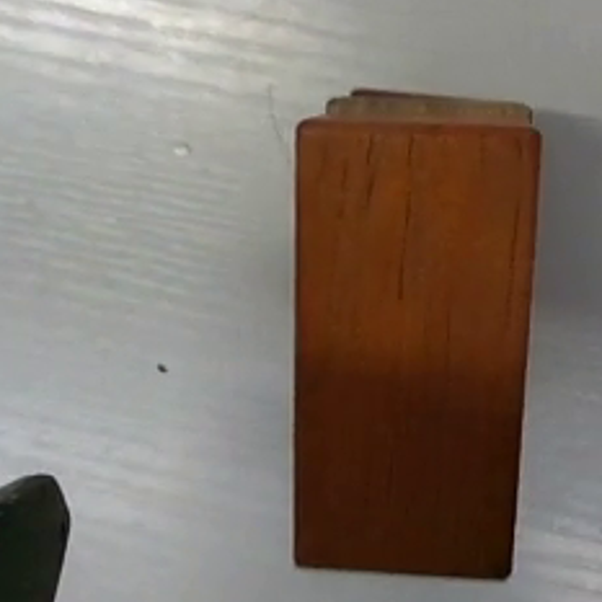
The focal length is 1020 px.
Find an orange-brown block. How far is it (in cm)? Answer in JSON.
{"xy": [412, 200], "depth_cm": 12.3}
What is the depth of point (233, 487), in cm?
21.4
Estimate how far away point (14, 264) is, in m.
0.204
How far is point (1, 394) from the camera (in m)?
0.212
